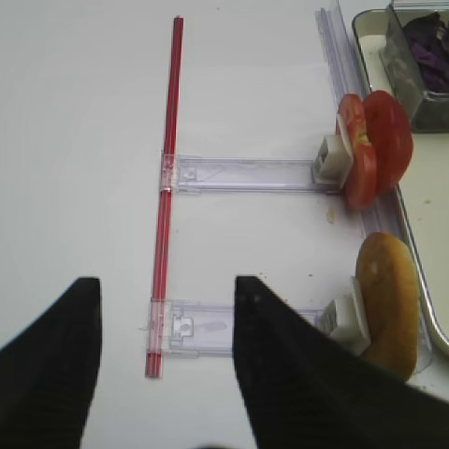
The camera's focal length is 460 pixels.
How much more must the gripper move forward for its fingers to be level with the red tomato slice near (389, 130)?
For the fingertips to be even with the red tomato slice near (389, 130), the arm must advance 8.9 inches.

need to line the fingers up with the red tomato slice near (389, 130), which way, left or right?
In the photo, the red tomato slice near (389, 130) is found to the right of the gripper.

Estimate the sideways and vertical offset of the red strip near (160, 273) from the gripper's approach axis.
The in-plane displacement from the gripper axis to the red strip near (160, 273) amounts to 0.1 inches left and 4.4 inches down.

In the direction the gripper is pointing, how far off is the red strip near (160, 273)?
Projected onto the approach axis, the distance from the fingertips to the red strip near (160, 273) comes to 8.3 inches.

